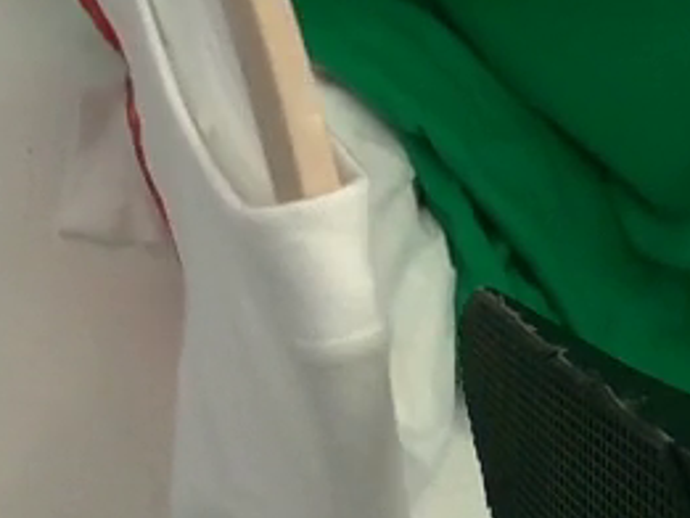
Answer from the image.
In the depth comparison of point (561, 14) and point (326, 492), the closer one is point (326, 492).
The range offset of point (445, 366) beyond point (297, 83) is 296mm.
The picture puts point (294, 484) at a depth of 181mm.
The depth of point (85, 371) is 447mm.
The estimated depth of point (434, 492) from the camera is 465mm.
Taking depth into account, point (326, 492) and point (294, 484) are 13mm apart.
